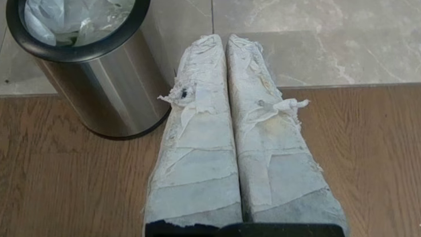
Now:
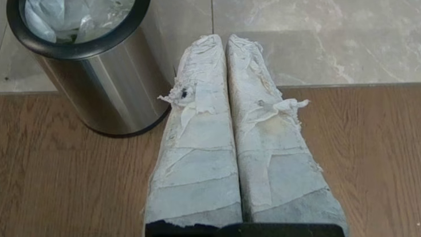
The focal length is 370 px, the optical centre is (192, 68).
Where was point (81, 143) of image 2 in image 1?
[82, 145]
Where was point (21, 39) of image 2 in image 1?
[21, 43]
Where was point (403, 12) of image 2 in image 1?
[404, 12]
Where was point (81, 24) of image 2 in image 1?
[81, 27]
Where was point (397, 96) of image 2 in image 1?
[398, 96]
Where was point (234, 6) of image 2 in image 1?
[234, 7]
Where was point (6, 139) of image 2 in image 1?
[6, 142]
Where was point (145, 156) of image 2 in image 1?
[146, 158]
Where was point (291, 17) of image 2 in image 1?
[291, 18]
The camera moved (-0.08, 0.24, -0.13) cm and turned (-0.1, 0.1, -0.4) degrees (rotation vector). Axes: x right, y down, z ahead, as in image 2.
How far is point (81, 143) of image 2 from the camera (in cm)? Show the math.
Match in image 1: (82, 145)
Lens distortion: small
Without the rotation = (82, 145) rotated by (0.1, -0.1, 0.4) degrees = (81, 144)
Shift in y = 144 − 143 = 1 px, too small to triangulate
Depth by eye ≈ 76.7 cm
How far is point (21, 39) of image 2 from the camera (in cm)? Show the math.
Match in image 1: (21, 43)
Lens distortion: small
Without the rotation = (21, 43) rotated by (0.1, -0.1, 0.4) degrees = (20, 41)
Shift in y = 41 − 39 = 2 px, too small to triangulate
Depth by eye ≈ 50.3 cm
